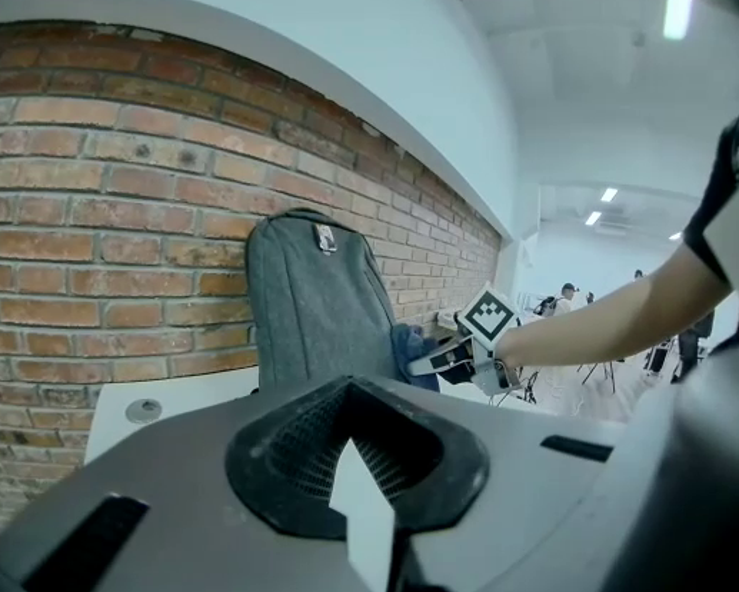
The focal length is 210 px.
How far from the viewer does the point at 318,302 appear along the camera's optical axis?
328 millimetres

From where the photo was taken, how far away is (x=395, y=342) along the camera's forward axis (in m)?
0.375

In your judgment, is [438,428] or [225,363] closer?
[438,428]

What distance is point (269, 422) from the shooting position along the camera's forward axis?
0.067m

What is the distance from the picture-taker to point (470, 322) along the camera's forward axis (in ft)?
0.969

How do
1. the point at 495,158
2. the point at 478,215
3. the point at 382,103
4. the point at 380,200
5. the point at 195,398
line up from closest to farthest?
the point at 195,398, the point at 382,103, the point at 380,200, the point at 495,158, the point at 478,215

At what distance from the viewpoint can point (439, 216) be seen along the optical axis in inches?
37.64

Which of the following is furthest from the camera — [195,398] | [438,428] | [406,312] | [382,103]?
[406,312]

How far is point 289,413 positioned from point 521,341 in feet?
1.090

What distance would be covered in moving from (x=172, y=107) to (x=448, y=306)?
54.89 inches

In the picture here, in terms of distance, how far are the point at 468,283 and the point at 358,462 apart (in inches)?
55.79

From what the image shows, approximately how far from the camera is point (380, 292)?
0.432 metres

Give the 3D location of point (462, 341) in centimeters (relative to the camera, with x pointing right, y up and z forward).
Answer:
(13.5, -6.7, 30.6)

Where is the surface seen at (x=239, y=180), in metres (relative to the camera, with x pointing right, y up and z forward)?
(-0.256, 0.227, 0.345)

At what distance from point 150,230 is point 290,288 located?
11.01 inches

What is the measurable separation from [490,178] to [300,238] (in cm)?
115.9

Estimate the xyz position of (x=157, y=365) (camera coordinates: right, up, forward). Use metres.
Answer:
(-0.410, -0.150, 0.305)

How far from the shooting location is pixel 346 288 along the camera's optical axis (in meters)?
0.387

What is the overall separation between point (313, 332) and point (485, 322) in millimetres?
239

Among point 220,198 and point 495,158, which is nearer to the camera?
point 220,198

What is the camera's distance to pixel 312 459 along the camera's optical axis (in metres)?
0.080

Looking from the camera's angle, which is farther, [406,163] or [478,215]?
[478,215]

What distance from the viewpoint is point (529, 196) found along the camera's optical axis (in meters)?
1.800
